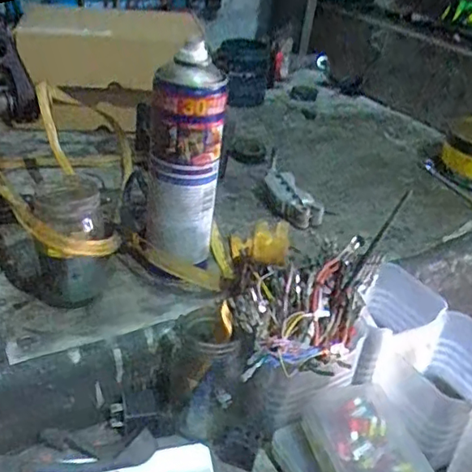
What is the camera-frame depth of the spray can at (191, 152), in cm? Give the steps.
Opposite edges: (197, 37), (170, 255)
True span across the view: about 20.1 cm
Span in the image = sqrt((197 - 170)^2 + (255 - 37)^2) = 220 px
Focal length: about 570 px
Depth = focal length * true span / span in the image = 570 * 20.1 / 220 = 52.1 cm
